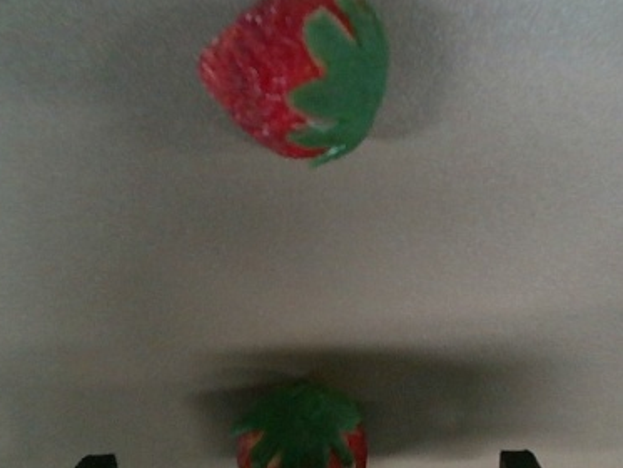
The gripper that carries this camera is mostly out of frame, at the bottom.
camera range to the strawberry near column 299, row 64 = 11.1 centimeters
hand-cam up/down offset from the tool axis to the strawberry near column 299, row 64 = Up: 9.4 centimeters
